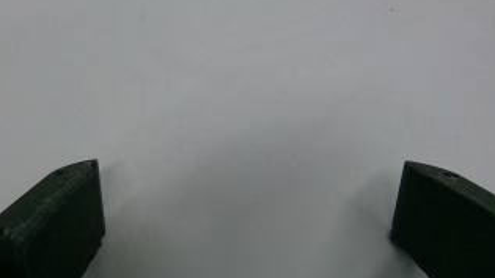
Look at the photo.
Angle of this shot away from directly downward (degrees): 29
